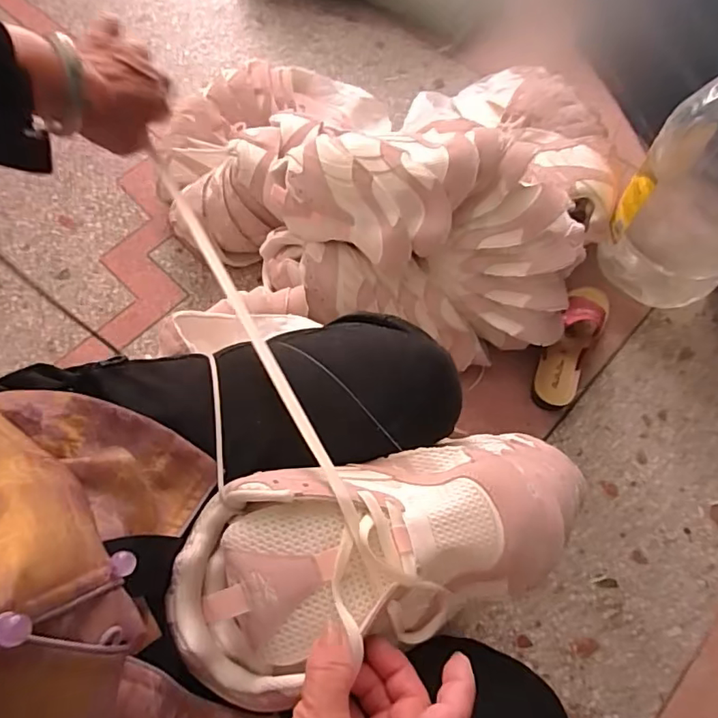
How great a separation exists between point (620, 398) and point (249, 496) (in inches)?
28.10

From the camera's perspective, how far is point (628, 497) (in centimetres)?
77.8

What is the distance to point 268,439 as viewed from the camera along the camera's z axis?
1.193 feet

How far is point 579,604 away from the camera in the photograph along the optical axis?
0.73 metres

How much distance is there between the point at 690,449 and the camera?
0.81 metres

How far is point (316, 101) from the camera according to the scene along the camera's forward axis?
1.04 m

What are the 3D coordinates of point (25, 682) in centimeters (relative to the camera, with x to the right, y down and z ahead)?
(-11.3, 11.0, 18.3)

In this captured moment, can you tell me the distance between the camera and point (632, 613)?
0.72m

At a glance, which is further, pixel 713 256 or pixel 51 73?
pixel 713 256

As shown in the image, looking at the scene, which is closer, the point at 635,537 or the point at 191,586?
the point at 191,586

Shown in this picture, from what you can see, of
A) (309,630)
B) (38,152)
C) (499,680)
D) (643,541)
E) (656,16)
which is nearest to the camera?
(309,630)

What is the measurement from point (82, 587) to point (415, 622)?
0.654 feet

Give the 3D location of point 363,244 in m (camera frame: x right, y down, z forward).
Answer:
(0.007, -0.152, 0.727)

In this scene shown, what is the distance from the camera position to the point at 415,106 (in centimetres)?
107.0

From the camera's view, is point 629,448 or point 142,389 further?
point 629,448

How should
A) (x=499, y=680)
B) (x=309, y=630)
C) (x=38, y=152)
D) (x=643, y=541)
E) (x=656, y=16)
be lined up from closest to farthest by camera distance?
(x=309, y=630)
(x=499, y=680)
(x=38, y=152)
(x=643, y=541)
(x=656, y=16)

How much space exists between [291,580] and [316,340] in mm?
178

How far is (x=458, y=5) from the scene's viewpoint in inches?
45.59

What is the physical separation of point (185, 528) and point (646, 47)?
108.0 centimetres

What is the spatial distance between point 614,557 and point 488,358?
13.26 inches

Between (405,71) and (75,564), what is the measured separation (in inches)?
46.32

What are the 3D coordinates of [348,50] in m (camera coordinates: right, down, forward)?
(-0.019, -0.658, 1.174)

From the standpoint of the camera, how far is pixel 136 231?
3.272ft
